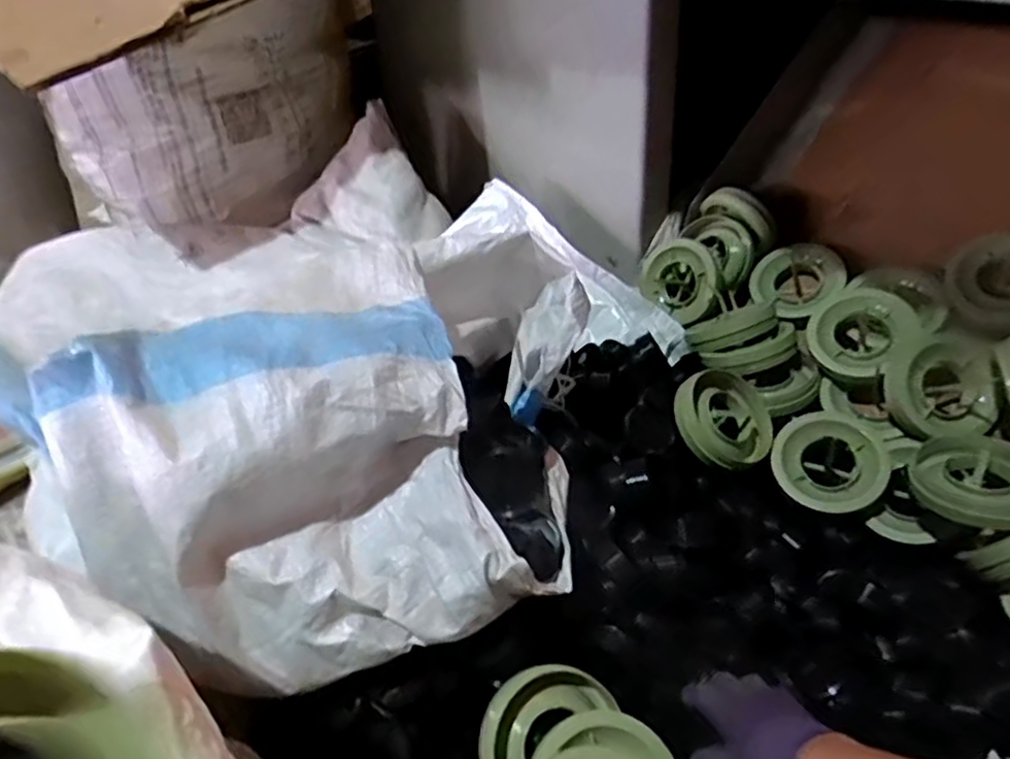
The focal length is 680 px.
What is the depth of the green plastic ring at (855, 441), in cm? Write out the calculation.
Edge pixels: (770, 462), (891, 462)
Actual span ≈ 15.1 cm
Apparent span = 891 - 770 = 121 px
Distance = focal length · actual span / apparent span = 680 · 15.1 / 121 = 84.9 cm
